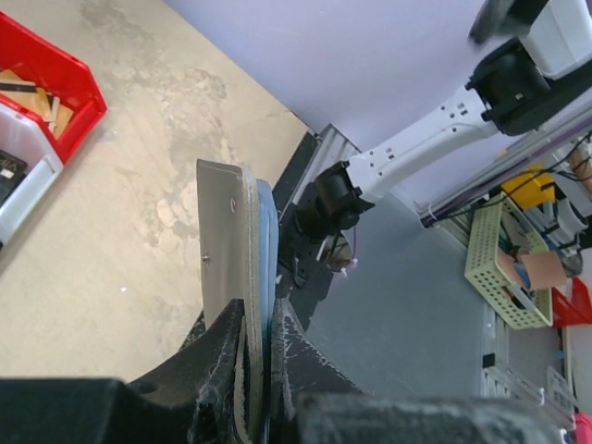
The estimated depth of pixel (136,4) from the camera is 76.5 centimetres.
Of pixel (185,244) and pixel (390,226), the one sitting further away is pixel (390,226).
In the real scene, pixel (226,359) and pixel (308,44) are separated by 82.6 centimetres, point to point.
